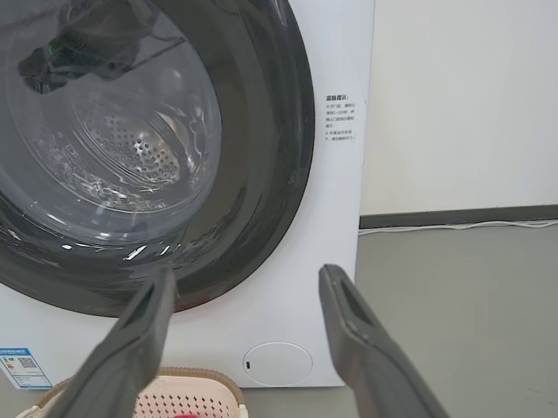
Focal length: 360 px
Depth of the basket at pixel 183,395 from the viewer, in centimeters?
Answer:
47.3 cm.
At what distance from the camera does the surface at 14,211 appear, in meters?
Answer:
0.400 m.
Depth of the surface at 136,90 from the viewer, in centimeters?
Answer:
37.9 cm.
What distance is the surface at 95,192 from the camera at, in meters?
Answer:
0.427 m.
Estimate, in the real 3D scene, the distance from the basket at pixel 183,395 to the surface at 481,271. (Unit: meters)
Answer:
0.684 m.
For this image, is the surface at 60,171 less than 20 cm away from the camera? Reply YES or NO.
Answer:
NO.
